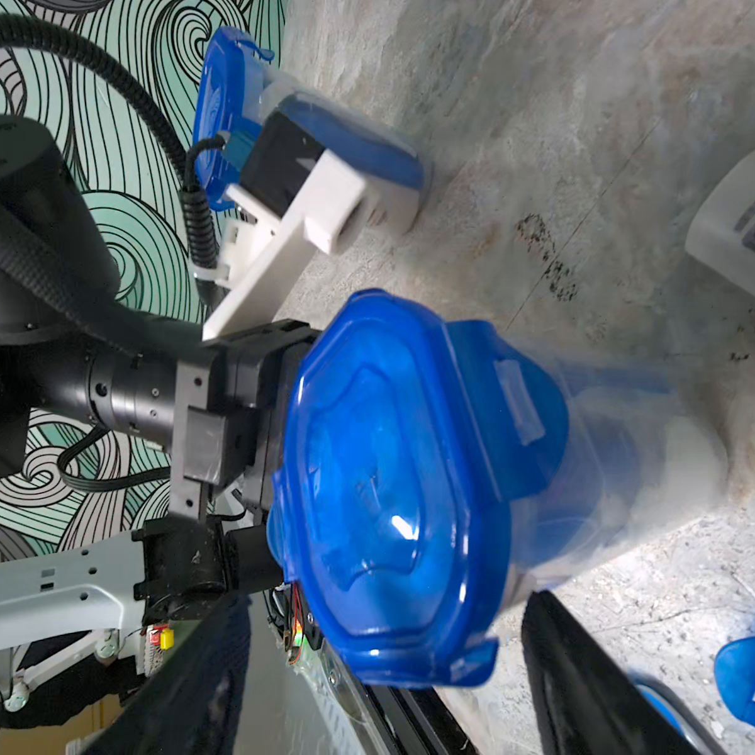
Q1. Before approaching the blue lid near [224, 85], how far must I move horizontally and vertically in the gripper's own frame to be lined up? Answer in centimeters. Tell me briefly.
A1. It's 8.6 centimeters left and 11.6 centimeters up.

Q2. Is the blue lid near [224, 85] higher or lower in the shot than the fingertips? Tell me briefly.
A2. The blue lid near [224, 85] is higher in the shot.

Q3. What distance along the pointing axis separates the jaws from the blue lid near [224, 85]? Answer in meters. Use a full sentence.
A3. The forward distance from the fingertips along the approach axis to the blue lid near [224, 85] is 0.211 meters.

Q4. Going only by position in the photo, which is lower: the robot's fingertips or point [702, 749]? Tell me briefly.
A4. Point [702, 749] is lower in the photo.

